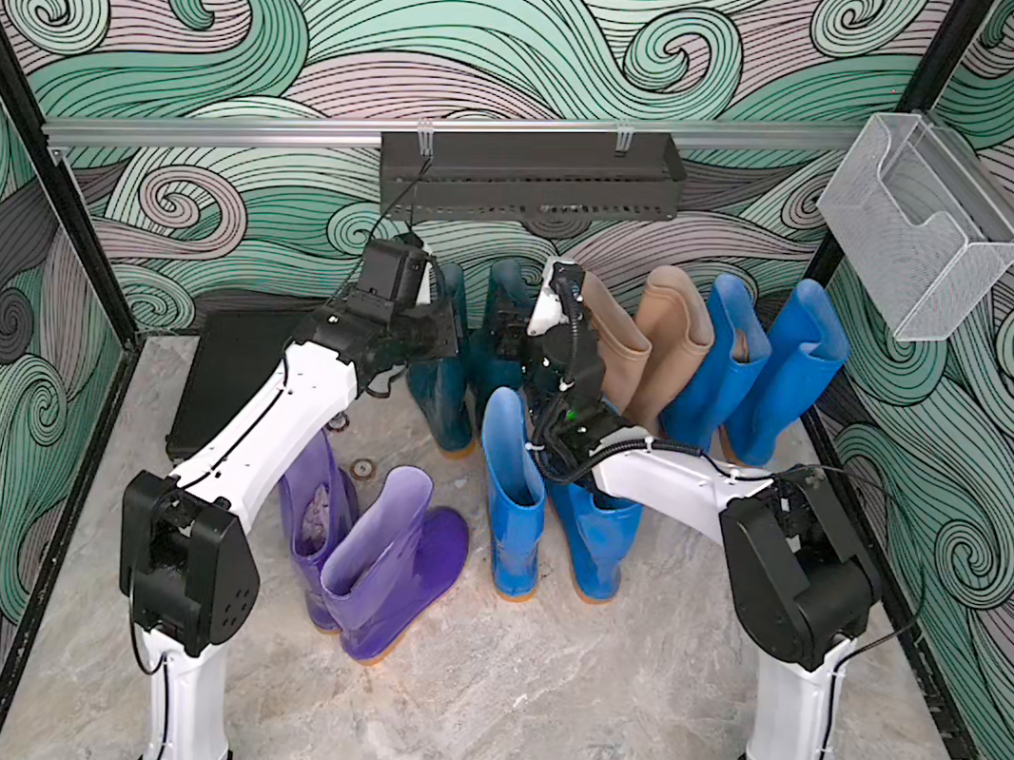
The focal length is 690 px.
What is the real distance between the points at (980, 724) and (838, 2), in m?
0.902
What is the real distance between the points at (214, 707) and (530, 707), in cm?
39.4
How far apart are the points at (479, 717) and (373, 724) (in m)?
0.127
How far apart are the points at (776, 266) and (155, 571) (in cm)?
109.3
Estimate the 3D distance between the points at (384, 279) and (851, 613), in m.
0.478
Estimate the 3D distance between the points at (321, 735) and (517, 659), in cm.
25.6
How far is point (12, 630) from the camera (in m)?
0.937
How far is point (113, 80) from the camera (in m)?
0.936
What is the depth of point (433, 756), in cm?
79.9
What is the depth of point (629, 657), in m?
0.873
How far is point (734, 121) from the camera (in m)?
0.970
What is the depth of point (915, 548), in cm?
96.1
